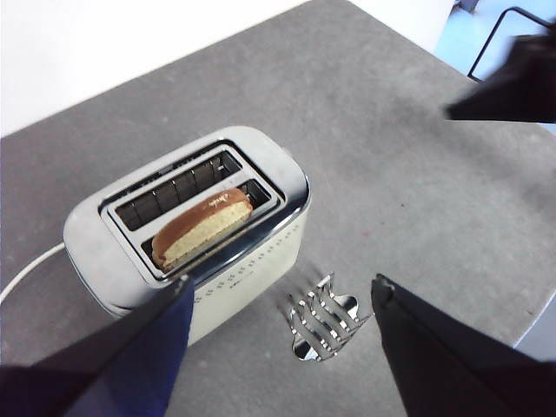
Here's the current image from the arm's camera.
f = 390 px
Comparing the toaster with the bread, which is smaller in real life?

The bread

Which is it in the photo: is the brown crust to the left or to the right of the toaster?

Right

